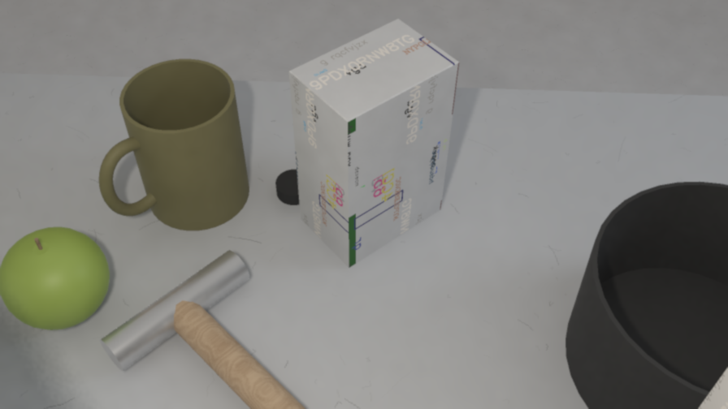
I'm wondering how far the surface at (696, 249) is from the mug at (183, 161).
38.2 cm.
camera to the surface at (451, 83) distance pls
53.1 cm.
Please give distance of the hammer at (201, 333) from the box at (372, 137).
17.7 cm.
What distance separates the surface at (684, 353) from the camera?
54.4 cm.
